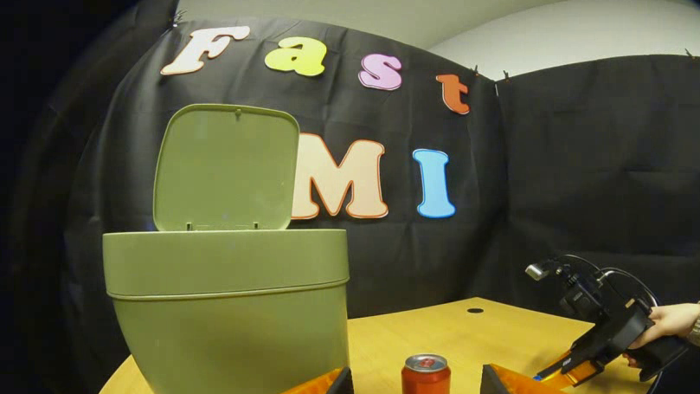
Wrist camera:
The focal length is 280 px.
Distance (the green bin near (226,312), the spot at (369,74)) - 105.4cm
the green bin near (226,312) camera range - 13.8cm
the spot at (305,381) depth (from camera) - 15.0cm
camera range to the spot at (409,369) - 22.6cm
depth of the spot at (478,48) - 160.1cm
